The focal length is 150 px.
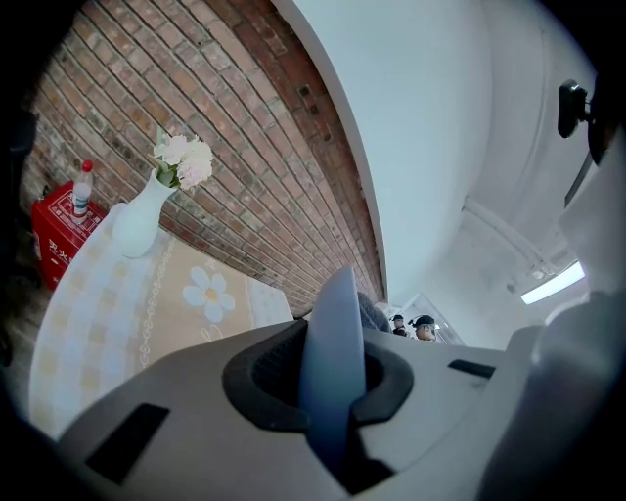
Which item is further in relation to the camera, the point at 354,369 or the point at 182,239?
the point at 182,239

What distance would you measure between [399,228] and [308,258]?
0.700 meters

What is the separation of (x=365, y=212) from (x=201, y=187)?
3.005 ft

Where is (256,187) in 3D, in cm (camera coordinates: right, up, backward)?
(-23.6, 26.4, -56.3)

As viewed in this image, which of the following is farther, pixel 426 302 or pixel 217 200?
pixel 426 302

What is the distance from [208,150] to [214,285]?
407 millimetres

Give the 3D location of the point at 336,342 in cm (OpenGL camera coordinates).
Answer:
(1.4, -5.6, -8.0)

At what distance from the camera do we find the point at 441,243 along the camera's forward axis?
1.724 metres

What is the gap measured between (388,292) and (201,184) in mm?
2458

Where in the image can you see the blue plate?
(335, 314)

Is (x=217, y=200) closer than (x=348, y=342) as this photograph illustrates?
No

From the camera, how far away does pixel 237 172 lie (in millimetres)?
491

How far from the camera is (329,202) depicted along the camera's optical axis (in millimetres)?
774

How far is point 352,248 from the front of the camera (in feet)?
3.825

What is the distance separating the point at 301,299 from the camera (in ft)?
4.621

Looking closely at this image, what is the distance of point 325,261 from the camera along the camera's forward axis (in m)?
1.131

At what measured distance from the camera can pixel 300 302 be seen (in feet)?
4.735

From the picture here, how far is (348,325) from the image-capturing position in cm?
8.8
